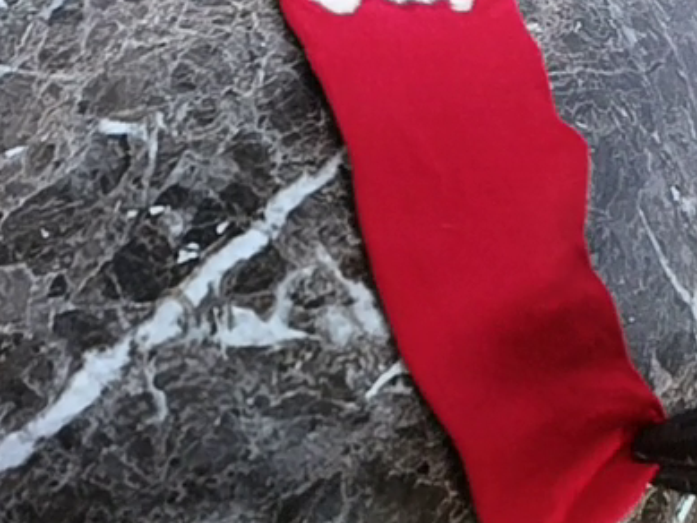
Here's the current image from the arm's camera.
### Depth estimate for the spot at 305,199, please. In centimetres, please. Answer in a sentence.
The spot at 305,199 appears at a camera distance of 14.8 cm.

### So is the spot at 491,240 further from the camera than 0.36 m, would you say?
no

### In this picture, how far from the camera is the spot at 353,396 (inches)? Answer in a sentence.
The spot at 353,396 is at a depth of 5.5 in.

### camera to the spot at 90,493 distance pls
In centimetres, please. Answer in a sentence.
Relative to the camera, the spot at 90,493 sits at a depth of 10.9 cm.

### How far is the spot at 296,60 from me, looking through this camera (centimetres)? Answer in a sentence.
Measured from the camera, the spot at 296,60 is 15.8 cm away.

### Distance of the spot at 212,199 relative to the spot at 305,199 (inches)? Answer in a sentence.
The vector from the spot at 305,199 to the spot at 212,199 has a length of 0.9 in.

